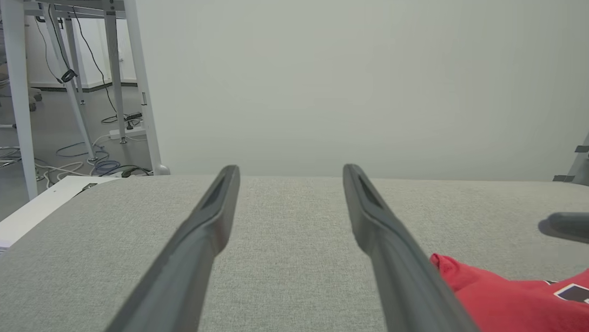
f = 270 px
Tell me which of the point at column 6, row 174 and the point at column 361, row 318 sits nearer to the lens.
The point at column 361, row 318 is in front.

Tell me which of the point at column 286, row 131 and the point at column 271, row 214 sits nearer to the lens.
The point at column 271, row 214 is in front.

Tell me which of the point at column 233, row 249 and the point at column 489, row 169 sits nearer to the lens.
The point at column 233, row 249 is in front.

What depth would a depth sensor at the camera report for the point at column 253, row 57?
I'd say 62.5 cm.

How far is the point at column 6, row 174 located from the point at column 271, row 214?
I get 152.6 cm.

